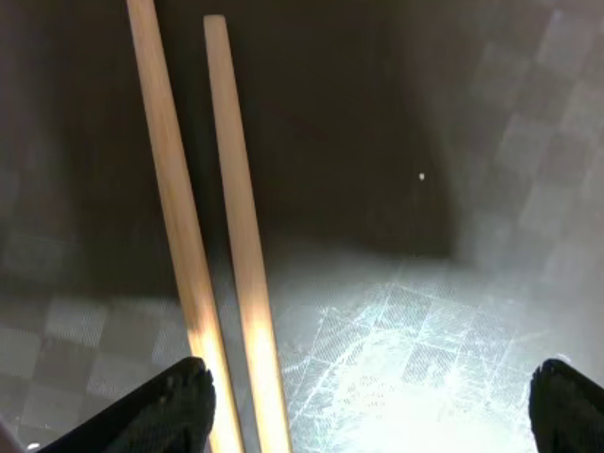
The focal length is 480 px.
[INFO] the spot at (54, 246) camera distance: 0.117 m
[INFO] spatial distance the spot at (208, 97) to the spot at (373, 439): 0.098 m
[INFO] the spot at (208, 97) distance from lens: 0.109 m
